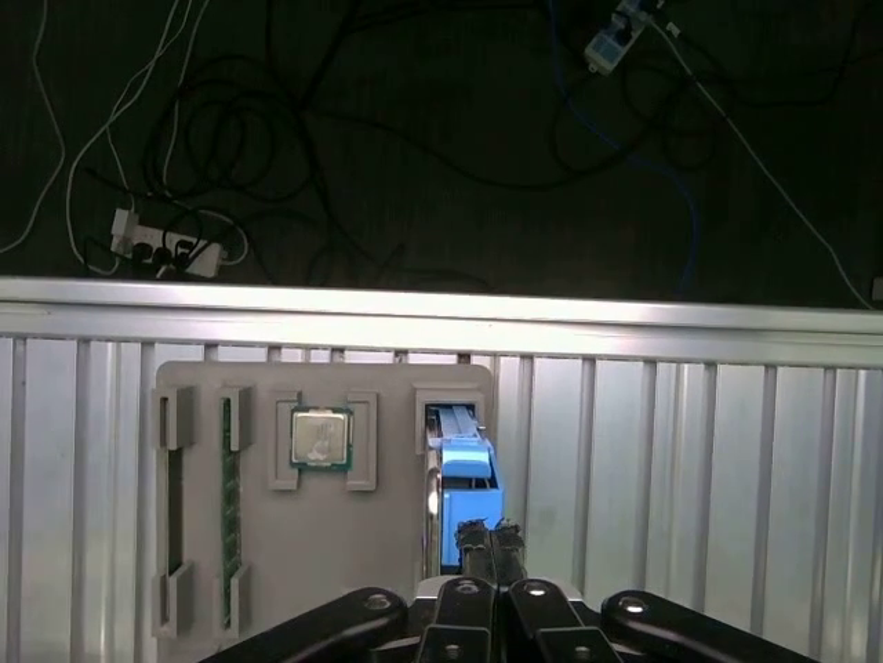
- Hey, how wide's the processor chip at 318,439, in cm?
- about 3.6 cm
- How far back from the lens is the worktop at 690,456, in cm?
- about 34.6 cm
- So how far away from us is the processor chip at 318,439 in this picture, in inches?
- about 12.6 in
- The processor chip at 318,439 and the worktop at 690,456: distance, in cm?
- about 23.4 cm
